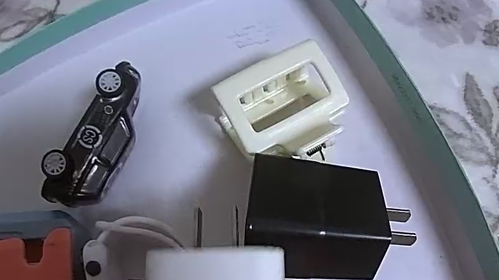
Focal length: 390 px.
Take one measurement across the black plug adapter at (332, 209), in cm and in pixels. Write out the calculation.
Actual span ≈ 4.3 cm
Edge pixels: (324, 277), (338, 166)
Span in pixels = sqrt((338 - 324)^2 + (277 - 166)^2) = 112 px
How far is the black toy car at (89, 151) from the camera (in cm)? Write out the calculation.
Actual span ≈ 6.8 cm
Edge pixels: (55, 203), (140, 76)
Span in pixels = sqrt((140 - 55)^2 + (203 - 76)^2) = 153 px
Distance from the camera = focal length * actual span / span in pixels = 390 * 6.8 / 153 = 17.3 cm
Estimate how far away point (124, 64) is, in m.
0.17
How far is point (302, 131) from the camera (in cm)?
15.5
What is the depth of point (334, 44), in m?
0.19
